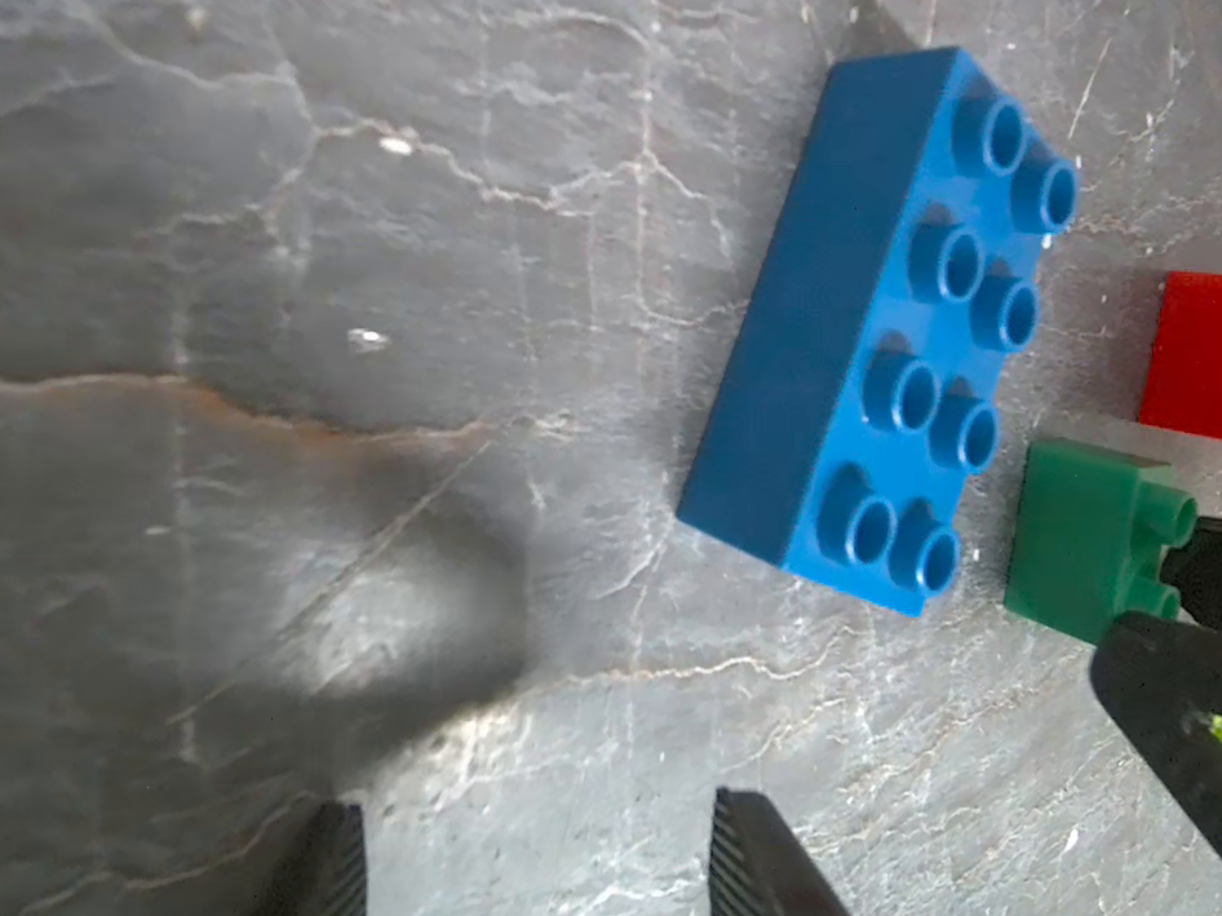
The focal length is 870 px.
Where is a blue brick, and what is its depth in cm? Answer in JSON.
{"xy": [890, 322], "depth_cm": 10.7}
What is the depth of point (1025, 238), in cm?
11.9
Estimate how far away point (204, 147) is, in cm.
7.8
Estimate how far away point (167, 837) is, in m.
0.09
